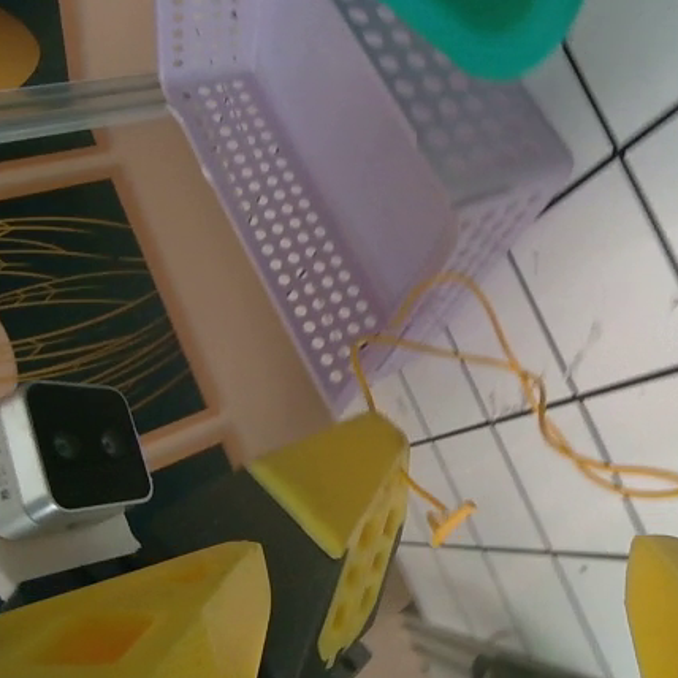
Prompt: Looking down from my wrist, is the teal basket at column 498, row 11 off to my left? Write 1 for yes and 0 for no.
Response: 0

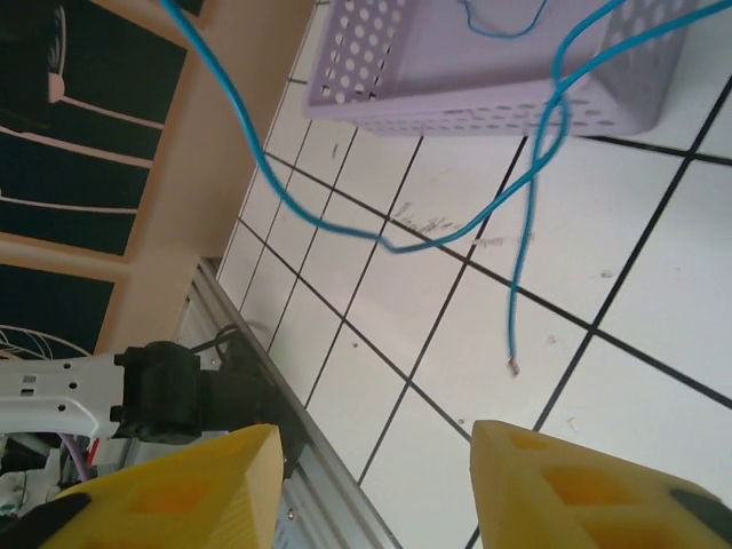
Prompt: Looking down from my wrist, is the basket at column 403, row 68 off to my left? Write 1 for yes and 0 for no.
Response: 0

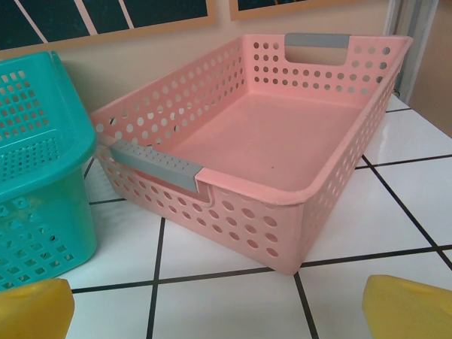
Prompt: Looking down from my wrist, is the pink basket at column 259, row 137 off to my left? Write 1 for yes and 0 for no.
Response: 0

